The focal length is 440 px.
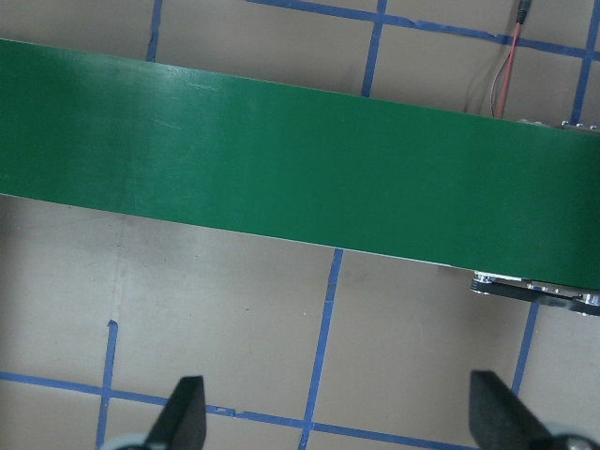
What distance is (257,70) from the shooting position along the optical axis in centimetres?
48.5

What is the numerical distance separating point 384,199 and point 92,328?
1.227ft

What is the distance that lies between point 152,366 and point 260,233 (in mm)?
230

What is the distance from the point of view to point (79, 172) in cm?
42.8

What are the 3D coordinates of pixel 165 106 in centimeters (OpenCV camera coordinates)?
(-13.2, -11.5, 42.1)

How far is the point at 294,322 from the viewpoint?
0.52 meters

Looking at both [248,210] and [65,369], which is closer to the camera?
[248,210]

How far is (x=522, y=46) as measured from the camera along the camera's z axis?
0.48 metres

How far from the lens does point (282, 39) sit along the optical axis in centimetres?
48.2

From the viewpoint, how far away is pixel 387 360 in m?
0.52

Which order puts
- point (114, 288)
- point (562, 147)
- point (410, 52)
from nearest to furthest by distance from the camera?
point (562, 147) → point (410, 52) → point (114, 288)

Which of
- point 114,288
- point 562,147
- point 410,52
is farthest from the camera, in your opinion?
point 114,288

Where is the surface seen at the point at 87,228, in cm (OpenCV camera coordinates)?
(-24.8, 0.4, 50.5)

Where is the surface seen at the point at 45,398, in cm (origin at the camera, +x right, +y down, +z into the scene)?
(-31.3, 21.2, 52.8)

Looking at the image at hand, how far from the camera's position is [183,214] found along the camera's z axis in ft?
1.41

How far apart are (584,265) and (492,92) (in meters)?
0.21

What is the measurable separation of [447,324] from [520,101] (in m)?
0.27

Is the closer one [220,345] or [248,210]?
[248,210]

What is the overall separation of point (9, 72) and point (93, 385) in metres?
0.36

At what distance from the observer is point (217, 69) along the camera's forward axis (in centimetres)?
48.6

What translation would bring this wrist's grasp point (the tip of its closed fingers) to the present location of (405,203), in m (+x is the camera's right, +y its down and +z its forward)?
(0.089, -0.078, 0.266)

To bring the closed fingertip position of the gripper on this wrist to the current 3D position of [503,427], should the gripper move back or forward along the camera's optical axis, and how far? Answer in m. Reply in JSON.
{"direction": "back", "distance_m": 0.040}

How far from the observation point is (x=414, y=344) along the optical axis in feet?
1.69

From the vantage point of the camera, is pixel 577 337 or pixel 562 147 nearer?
pixel 562 147

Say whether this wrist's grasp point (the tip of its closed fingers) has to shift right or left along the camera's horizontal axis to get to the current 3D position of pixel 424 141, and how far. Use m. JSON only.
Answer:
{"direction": "right", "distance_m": 0.106}

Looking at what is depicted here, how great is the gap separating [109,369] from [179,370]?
0.09 metres

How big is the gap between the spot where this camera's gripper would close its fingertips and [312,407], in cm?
40.0
